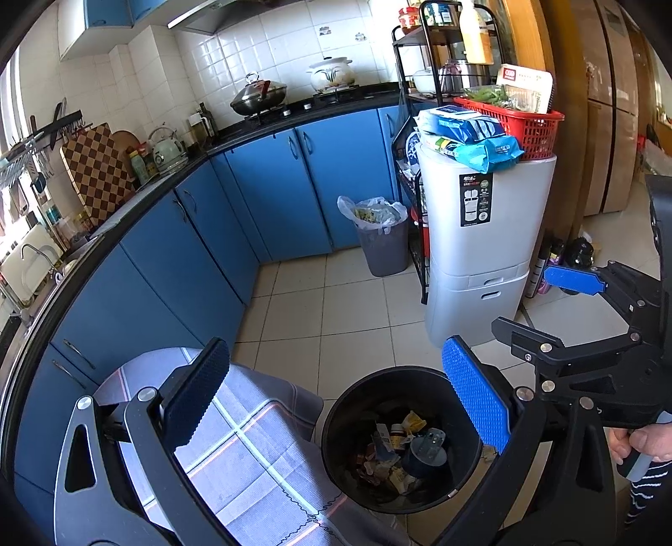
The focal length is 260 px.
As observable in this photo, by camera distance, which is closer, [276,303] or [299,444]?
[299,444]

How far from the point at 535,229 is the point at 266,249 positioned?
4.359 ft

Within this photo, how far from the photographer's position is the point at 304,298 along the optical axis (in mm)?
1297

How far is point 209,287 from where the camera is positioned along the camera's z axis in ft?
3.348

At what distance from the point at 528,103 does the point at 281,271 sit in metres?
1.419

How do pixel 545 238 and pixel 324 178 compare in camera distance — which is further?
pixel 324 178

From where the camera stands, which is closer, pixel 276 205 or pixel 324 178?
pixel 324 178

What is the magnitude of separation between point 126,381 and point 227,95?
1.698 metres

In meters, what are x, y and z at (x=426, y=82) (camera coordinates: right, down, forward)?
(0.317, -0.649, 0.688)

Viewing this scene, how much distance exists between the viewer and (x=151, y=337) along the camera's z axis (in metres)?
0.645

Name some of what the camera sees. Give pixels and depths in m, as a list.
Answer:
- blue cupboards (188, 260): 0.905 m
- round black bin (336, 423): 0.333 m
- dark cup (423, 453): 0.387 m
- checked cloth (252, 453): 0.241 m
- red basket (526, 126): 0.354 m
- tall white cabinet (483, 253): 0.598 m

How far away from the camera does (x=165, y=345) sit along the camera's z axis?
0.698 metres

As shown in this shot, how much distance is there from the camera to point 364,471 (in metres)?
0.397

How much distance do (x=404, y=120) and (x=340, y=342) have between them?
0.979 metres

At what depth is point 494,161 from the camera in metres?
0.383

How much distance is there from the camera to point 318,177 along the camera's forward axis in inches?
46.73

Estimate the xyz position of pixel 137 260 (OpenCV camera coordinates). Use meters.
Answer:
(-0.621, -0.029, 0.644)

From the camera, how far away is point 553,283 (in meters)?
0.164
